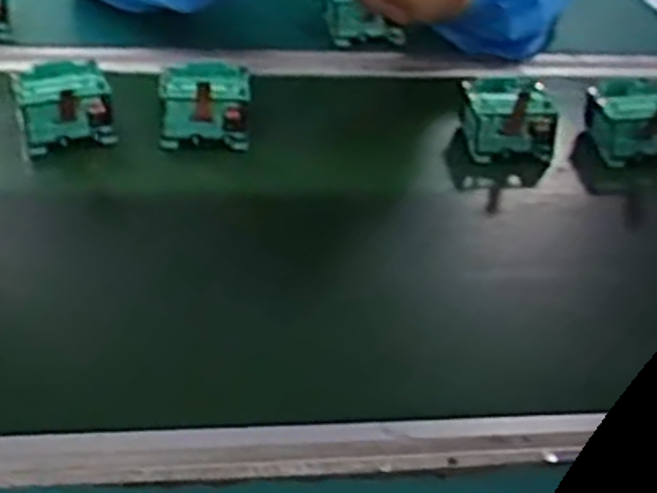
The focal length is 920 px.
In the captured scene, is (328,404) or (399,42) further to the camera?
(399,42)

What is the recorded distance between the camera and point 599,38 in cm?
93.2

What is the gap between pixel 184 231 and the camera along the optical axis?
2.350ft

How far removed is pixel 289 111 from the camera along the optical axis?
811 mm

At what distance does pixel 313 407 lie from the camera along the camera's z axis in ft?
2.357

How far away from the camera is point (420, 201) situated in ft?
2.421

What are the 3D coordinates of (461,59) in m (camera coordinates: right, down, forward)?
(0.127, -0.179, 0.891)

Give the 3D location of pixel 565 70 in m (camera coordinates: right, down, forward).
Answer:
(0.227, -0.168, 0.893)

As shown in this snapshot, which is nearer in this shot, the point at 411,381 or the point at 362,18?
the point at 411,381

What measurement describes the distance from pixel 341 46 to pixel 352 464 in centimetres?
47.9

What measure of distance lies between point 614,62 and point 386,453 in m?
0.539

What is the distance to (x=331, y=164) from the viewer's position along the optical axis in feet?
2.528

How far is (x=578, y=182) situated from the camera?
777mm

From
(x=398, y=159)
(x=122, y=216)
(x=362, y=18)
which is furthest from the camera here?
(x=362, y=18)

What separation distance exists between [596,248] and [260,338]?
27.4 cm

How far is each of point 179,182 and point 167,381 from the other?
6.21 inches

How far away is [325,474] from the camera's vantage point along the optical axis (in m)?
0.537

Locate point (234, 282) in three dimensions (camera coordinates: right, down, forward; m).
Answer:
(-0.073, 0.028, 0.714)

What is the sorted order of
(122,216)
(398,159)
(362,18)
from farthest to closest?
(362,18) → (398,159) → (122,216)

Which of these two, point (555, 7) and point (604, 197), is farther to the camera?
point (555, 7)

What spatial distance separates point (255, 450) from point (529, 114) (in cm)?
39.2

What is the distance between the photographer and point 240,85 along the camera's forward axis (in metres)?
0.769

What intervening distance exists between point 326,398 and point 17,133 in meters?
0.322
